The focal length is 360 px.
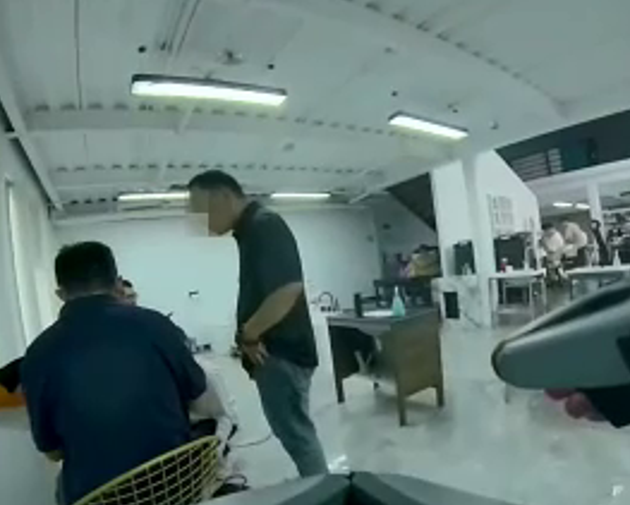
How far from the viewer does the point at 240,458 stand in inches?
81.82

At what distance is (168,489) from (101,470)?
0.561 ft

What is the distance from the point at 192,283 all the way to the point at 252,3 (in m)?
4.24

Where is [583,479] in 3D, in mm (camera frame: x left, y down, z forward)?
(-1232, 1026, 1196)

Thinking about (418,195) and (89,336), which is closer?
(89,336)

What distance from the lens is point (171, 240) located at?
535.7cm

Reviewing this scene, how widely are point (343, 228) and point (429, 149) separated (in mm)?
1706

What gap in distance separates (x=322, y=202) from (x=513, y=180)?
2844mm

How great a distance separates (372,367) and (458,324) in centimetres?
273.5

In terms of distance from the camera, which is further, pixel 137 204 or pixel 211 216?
pixel 137 204

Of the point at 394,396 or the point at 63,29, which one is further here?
the point at 394,396

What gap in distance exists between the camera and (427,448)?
72.71 inches

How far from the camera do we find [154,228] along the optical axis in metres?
5.27

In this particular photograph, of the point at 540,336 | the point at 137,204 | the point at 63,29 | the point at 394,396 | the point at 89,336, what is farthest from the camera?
the point at 137,204

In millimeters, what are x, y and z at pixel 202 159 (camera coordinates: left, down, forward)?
(1565, -1313, 4978)

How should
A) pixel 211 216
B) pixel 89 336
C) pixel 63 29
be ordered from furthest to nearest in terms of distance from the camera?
1. pixel 63 29
2. pixel 211 216
3. pixel 89 336

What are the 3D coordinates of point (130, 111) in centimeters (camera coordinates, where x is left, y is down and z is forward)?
(177.0, -138.1, 327.3)

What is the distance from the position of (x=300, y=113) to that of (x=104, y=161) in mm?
2630

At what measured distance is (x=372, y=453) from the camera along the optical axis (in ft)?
6.29

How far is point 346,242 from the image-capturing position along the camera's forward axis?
544.3 cm

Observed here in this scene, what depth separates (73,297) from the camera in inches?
33.60

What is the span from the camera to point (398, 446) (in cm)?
194.9

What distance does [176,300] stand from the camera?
5267 mm
